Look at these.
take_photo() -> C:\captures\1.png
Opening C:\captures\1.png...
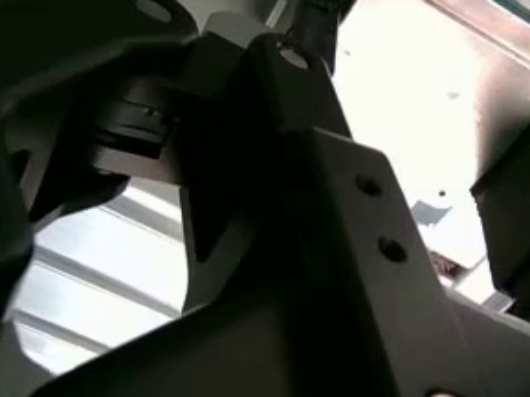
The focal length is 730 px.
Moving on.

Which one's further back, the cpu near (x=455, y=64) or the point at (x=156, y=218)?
The point at (x=156, y=218), it's more distant.
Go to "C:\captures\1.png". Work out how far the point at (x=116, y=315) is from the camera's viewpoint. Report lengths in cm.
Its depth is about 29.7 cm.
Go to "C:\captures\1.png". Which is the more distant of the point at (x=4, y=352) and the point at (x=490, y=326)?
Probably the point at (x=490, y=326).
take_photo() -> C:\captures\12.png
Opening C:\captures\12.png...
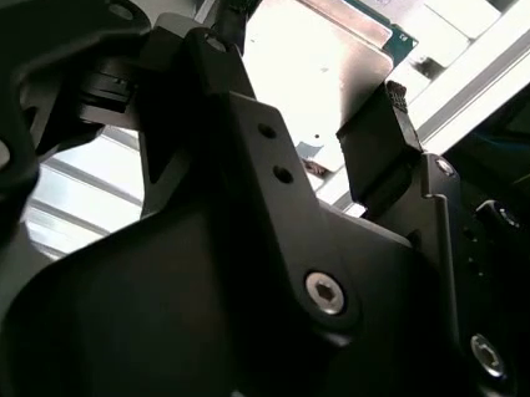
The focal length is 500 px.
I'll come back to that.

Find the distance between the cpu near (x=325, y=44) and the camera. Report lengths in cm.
It's about 14.7 cm away.
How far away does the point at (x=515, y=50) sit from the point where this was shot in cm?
I'd say 21.3 cm.
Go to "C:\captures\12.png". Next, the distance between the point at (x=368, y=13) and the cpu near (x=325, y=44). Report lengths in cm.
Straight line: 1.6 cm.
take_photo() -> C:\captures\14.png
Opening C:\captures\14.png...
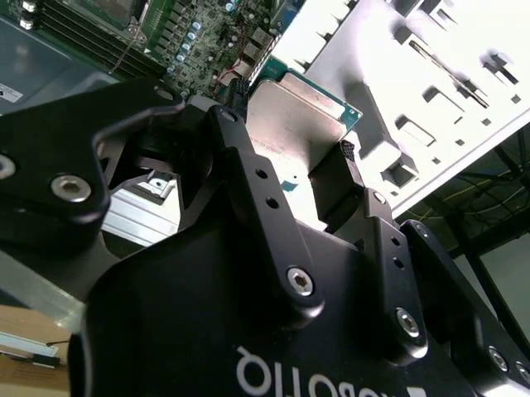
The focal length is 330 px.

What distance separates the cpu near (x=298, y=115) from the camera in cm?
Roughly 15.0 cm.
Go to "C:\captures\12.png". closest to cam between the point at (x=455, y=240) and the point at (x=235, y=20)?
Closer: the point at (x=455, y=240)
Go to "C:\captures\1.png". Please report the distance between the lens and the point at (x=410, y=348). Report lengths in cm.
It's roughly 7.2 cm from the lens.
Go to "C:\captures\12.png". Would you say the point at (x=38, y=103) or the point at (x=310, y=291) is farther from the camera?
The point at (x=38, y=103) is the more distant one.
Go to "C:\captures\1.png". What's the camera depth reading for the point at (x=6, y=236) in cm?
Somewhere near 7.1 cm.
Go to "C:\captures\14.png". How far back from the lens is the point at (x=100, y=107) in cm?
I'd say 8.6 cm.
